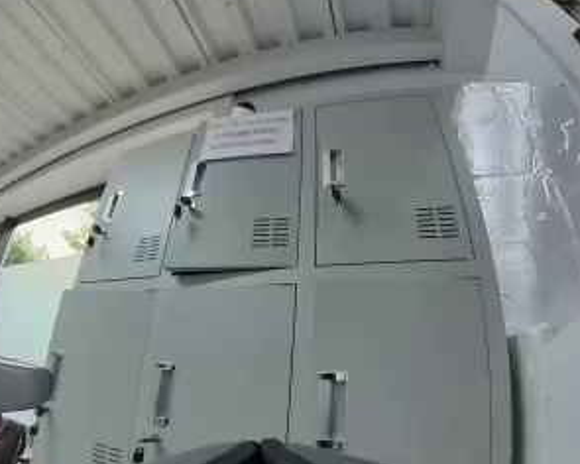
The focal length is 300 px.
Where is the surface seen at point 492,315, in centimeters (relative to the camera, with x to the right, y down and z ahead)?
(30.3, 11.1, 39.1)

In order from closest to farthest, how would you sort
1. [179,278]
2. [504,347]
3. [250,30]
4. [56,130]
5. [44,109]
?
1. [504,347]
2. [179,278]
3. [250,30]
4. [44,109]
5. [56,130]

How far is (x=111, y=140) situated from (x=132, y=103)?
0.992 ft

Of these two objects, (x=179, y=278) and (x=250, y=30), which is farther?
(x=250, y=30)

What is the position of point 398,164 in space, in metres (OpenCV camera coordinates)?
(0.208, -0.135, 0.577)

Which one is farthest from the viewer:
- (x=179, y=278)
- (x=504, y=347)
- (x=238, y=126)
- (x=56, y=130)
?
(x=56, y=130)

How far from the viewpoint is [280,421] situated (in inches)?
14.81

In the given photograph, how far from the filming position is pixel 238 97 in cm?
172.0

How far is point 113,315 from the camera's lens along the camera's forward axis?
1.752 feet

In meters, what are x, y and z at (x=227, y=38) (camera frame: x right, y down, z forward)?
(-0.335, -1.132, 1.618)

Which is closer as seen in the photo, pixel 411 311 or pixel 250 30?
pixel 411 311

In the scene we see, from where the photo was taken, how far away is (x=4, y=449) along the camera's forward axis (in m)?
1.05

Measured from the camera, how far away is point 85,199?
2.23m

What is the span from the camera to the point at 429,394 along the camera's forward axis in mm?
354

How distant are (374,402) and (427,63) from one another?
5.678 ft

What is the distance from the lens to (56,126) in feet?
6.66

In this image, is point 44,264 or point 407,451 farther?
point 44,264

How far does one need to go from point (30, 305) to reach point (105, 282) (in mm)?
2102

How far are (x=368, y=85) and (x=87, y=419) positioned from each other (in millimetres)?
1755

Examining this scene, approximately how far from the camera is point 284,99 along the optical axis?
1619 millimetres

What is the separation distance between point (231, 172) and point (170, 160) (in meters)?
0.24

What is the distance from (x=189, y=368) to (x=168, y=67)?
1919 millimetres

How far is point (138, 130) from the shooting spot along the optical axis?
6.002 feet
